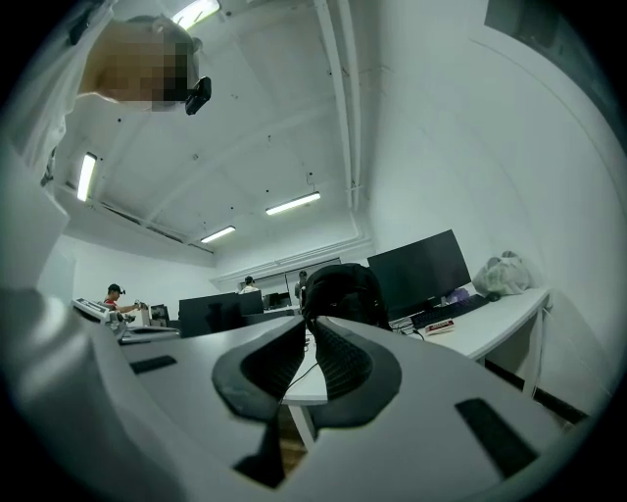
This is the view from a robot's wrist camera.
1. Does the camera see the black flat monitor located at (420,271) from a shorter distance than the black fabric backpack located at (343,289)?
No
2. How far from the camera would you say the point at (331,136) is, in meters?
2.127 m
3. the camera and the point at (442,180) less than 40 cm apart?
No
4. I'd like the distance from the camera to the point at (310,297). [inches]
21.4 in
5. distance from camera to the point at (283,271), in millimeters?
4238 mm
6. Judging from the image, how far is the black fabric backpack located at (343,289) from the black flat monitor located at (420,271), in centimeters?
59.9 cm
